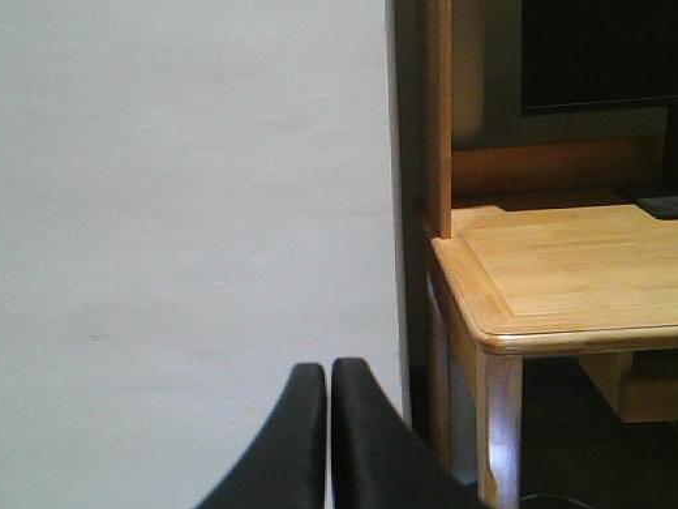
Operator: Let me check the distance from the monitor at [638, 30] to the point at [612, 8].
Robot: Looks like 49 mm.
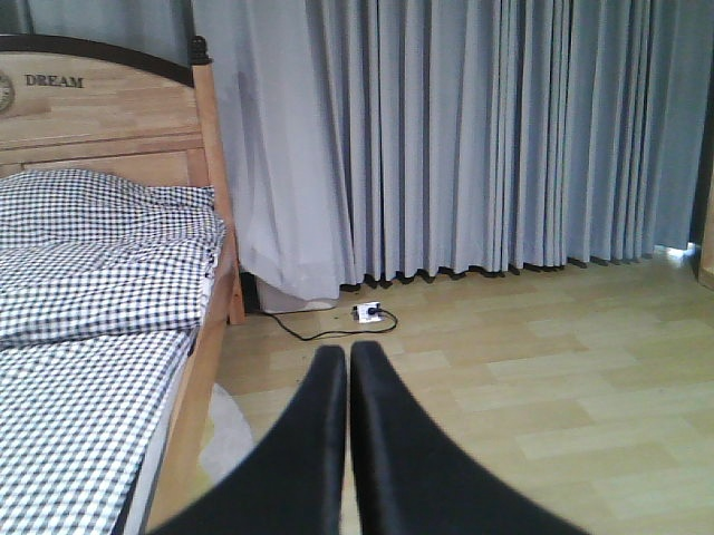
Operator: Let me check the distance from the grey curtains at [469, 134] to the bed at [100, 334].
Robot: Looks like 1726 mm.
